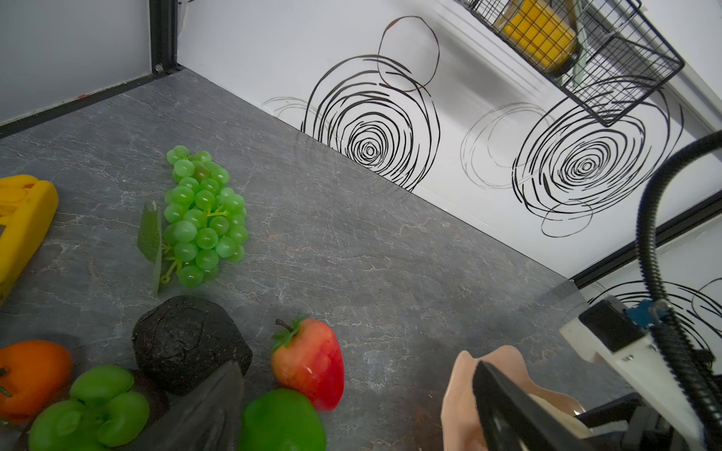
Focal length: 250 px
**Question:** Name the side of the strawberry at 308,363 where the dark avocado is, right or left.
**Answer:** left

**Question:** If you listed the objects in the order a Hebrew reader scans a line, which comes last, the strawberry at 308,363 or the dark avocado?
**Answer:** the dark avocado

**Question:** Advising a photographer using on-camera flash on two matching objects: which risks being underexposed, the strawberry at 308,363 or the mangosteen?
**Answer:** the strawberry

